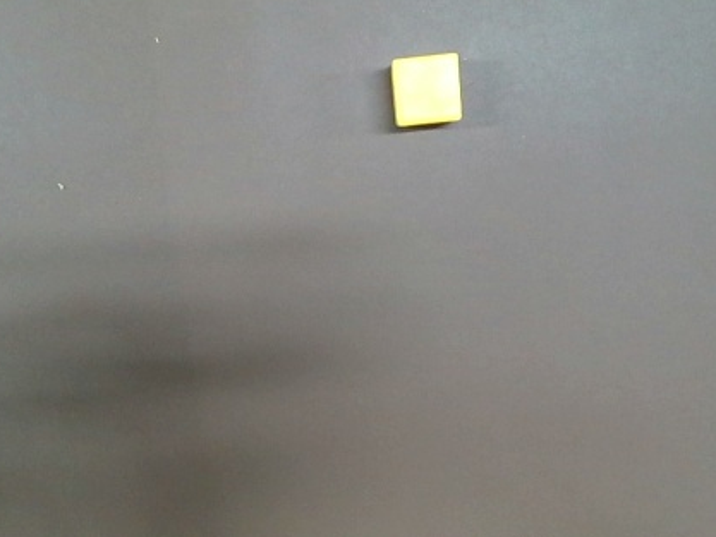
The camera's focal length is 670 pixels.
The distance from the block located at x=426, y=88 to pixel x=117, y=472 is 46 cm.
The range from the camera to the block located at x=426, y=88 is 52 cm.
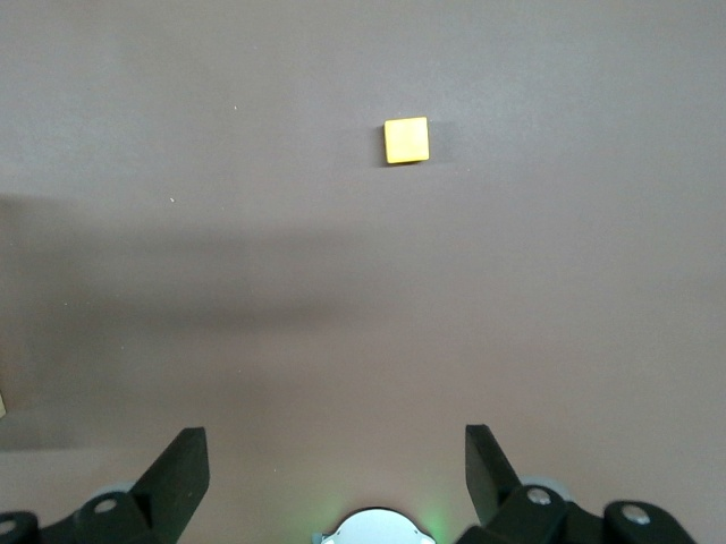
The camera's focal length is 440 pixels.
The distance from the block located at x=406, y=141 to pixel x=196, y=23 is 30 cm.
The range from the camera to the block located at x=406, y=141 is 53 cm.
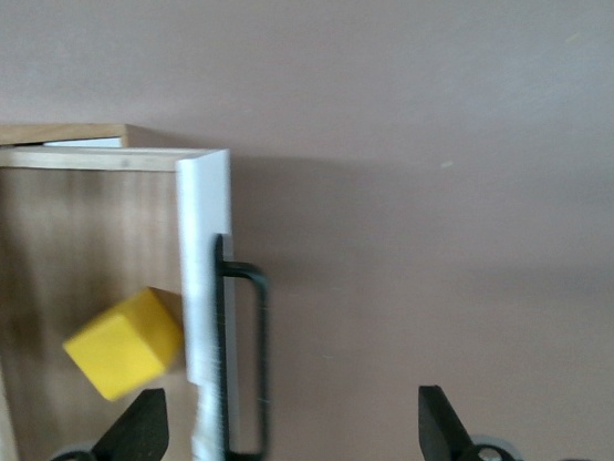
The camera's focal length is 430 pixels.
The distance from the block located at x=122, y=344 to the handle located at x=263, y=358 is 10 cm.
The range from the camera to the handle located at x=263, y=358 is 31 cm.
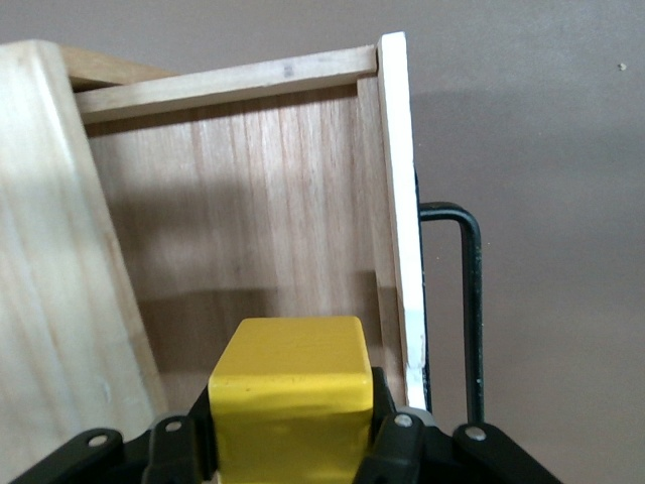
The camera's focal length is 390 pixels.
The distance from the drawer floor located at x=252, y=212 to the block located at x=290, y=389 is 11 cm.
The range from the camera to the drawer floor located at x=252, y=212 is 20 cm.
